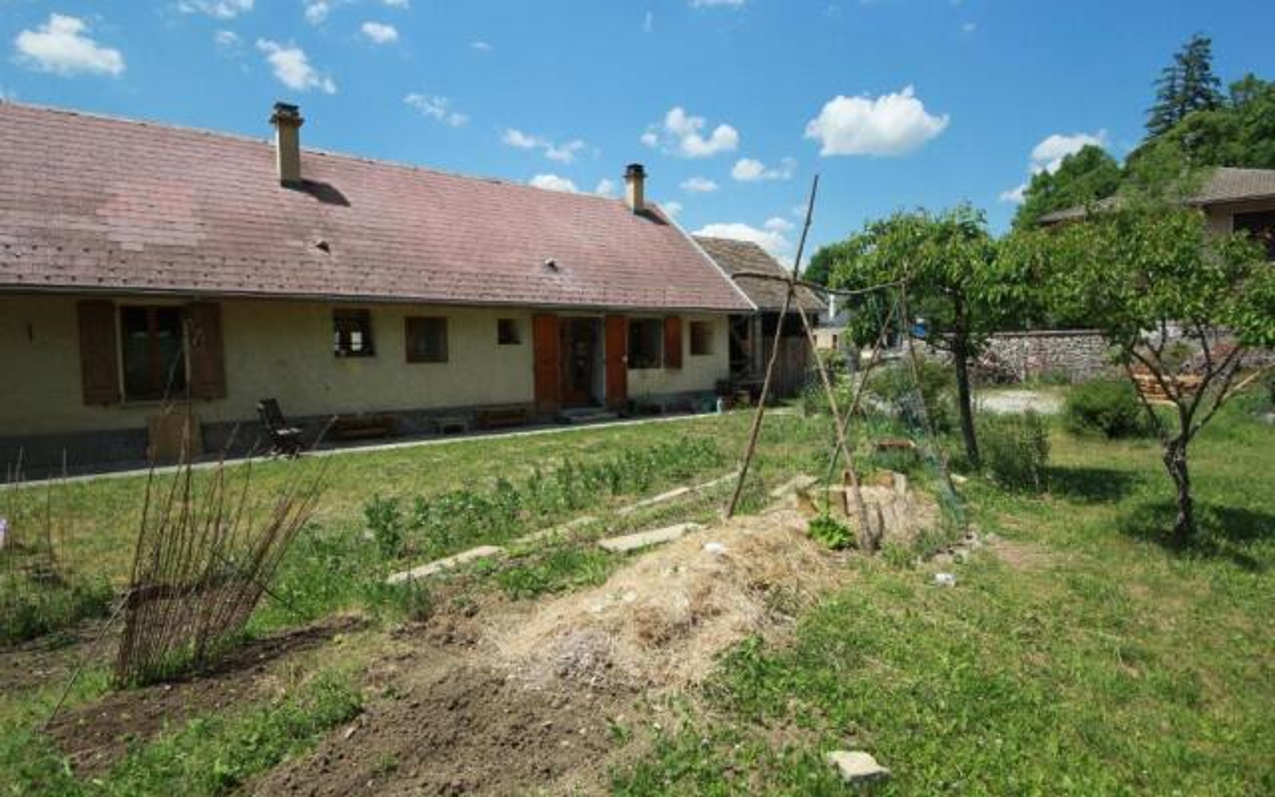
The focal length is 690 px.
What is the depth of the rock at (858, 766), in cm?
298.2
